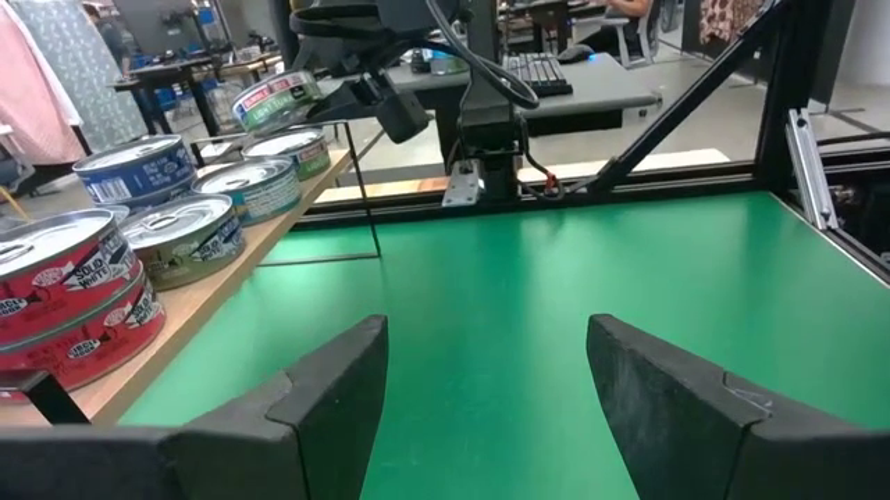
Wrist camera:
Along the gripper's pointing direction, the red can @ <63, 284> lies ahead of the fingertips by 8.6 cm.
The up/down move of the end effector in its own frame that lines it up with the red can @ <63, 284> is 2.6 cm down.
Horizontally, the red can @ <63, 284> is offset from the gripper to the left.
